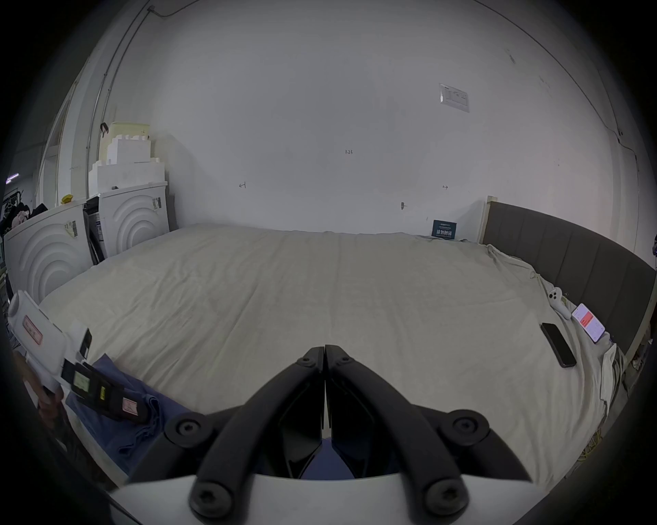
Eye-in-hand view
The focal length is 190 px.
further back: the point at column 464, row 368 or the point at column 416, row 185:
the point at column 416, row 185
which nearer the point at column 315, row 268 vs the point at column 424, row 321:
the point at column 424, row 321
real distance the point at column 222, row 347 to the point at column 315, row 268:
35.5 cm
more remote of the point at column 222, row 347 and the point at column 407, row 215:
the point at column 407, row 215
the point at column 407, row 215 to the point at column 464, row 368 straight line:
98.9 cm
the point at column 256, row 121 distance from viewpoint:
91.6 cm
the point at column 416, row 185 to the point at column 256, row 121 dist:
104.0 cm
